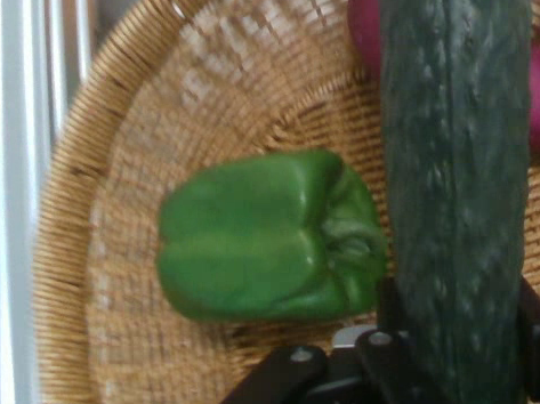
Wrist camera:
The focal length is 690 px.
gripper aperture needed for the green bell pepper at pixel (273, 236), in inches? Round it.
2 in
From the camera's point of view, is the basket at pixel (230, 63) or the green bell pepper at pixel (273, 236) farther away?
the basket
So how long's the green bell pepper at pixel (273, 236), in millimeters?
86 mm
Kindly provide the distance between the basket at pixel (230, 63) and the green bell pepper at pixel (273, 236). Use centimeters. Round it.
11 cm
